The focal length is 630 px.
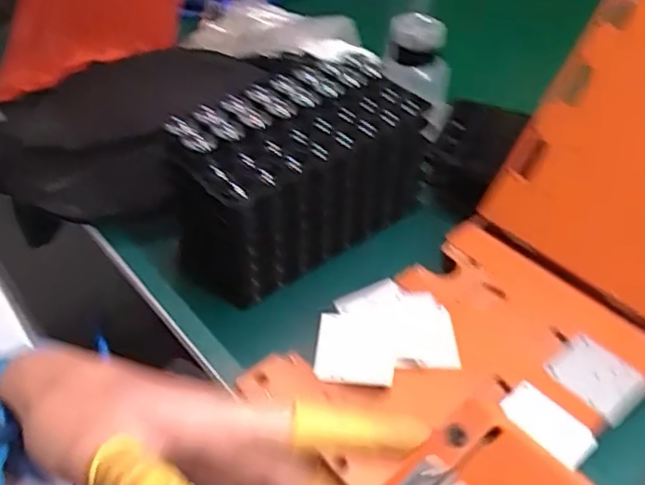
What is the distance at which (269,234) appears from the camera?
451 mm

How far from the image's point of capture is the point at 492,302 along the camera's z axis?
448 mm

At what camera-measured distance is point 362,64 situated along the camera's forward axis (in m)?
0.519

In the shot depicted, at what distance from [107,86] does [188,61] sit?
0.089 metres

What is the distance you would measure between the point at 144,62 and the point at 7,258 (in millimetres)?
262

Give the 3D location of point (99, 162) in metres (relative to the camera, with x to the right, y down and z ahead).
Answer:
(-0.200, -0.072, 0.564)

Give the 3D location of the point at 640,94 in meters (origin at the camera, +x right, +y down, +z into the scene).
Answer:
(0.218, -0.101, 0.430)

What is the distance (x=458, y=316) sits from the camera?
0.447 metres

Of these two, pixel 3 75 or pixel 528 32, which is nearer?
pixel 3 75

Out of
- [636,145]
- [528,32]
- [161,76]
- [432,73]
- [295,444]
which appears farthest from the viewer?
[528,32]

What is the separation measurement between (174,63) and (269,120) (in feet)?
0.757

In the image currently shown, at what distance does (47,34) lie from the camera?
0.618 metres

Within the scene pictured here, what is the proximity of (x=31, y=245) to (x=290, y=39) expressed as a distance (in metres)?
0.371

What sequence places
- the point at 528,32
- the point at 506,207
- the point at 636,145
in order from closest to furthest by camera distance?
1. the point at 636,145
2. the point at 506,207
3. the point at 528,32

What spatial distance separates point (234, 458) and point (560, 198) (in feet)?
1.049

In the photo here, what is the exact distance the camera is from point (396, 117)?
480 millimetres

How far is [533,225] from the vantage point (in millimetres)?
466

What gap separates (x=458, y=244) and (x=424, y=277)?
0.040m

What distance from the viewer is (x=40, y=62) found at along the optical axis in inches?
25.16

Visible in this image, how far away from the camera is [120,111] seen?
65.8cm

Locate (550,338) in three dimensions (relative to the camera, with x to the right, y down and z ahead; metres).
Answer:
(0.153, 0.064, 0.423)

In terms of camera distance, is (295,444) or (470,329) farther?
(470,329)

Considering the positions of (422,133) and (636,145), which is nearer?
(636,145)
